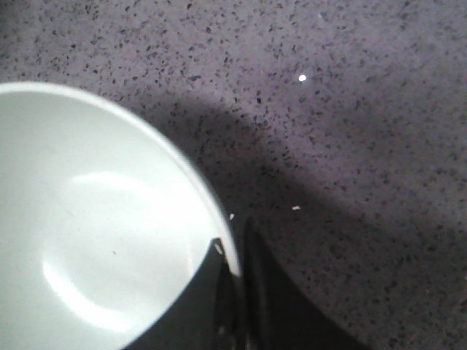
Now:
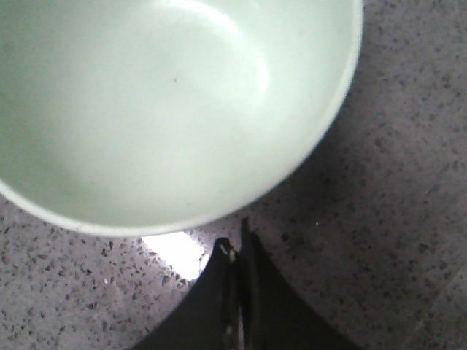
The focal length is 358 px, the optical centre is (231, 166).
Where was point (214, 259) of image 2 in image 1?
on the gripper
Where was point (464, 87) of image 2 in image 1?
[402, 181]
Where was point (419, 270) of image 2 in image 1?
out of view
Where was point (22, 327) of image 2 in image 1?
out of view
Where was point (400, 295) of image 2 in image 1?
out of view
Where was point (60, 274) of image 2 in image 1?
out of view
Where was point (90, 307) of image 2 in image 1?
out of view
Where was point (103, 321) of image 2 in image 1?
out of view
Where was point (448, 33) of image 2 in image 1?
[376, 128]
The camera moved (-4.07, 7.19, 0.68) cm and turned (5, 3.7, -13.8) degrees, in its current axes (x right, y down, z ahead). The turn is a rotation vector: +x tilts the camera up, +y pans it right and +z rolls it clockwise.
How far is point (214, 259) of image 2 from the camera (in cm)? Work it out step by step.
In image 1: it moves with the camera, so can't triangulate
Depth by eye: about 9.6 cm
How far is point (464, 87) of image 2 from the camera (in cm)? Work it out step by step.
In image 1: (402, 181)
Lens distortion: small
With the camera's turn undone = (402, 181) rotated by (-5, -3.7, 13.8) degrees = (364, 249)
Shift in y = 249 - 87 = 162 px
Pixels from centre = 249 - 166 = 83 px
Depth = (focal length * move down - pixels from centre * move ahead) / shift = (358 * 7.19 - 83 * 0.68) / 162 = (2574.02 - 56.44) / 162 = 2517.58 / 162 = 15.5 cm
